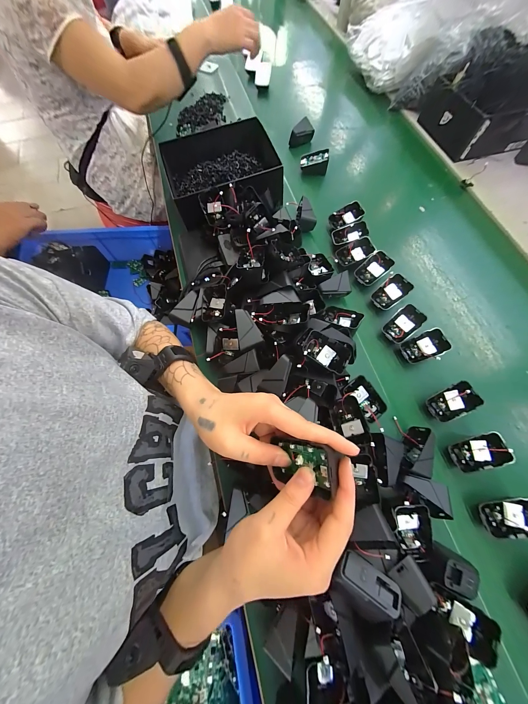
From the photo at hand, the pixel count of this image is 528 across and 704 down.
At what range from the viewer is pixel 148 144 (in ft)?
2.507

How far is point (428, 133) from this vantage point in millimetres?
639

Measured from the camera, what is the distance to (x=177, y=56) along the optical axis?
523 millimetres

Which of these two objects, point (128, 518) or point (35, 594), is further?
point (128, 518)

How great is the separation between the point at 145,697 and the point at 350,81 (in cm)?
141.7

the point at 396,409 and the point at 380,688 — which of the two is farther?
the point at 396,409

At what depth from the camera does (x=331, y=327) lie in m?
0.386

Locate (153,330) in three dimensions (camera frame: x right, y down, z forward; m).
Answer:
(-0.159, -0.031, 0.338)

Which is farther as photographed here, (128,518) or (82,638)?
(128,518)

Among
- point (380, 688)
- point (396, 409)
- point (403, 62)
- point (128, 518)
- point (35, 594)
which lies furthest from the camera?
point (403, 62)

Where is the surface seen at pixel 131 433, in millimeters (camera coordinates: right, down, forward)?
(-123, 76, 219)

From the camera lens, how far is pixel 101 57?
1.664ft

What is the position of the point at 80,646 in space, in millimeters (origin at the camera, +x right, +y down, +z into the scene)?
(-114, 182, 145)

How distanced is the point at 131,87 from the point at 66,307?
662 mm

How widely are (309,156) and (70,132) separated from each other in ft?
2.251

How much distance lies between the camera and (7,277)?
0.187 metres

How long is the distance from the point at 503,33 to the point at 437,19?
170mm

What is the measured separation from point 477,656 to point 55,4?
1.216 m

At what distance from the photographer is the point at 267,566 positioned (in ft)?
0.557

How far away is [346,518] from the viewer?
17.6 cm

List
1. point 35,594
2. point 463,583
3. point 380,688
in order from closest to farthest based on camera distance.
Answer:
point 35,594 < point 380,688 < point 463,583

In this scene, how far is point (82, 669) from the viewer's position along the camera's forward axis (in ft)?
0.483

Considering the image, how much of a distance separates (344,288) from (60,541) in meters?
0.464
